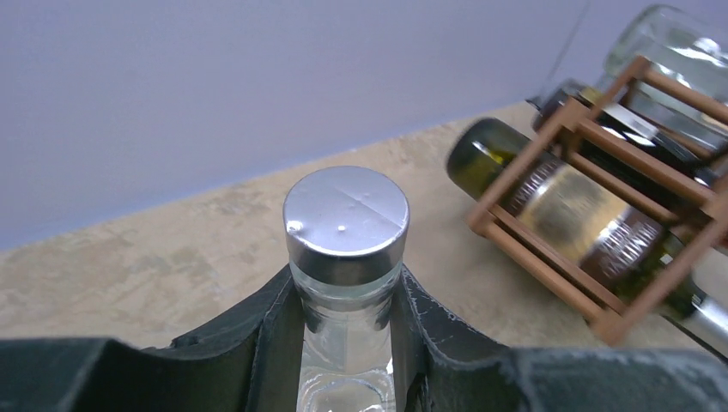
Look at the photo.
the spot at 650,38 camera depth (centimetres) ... 39.2
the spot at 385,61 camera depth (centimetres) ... 50.4
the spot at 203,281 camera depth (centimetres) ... 39.5
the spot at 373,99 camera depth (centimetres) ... 54.3
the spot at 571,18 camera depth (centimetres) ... 66.3
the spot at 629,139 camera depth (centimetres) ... 37.7
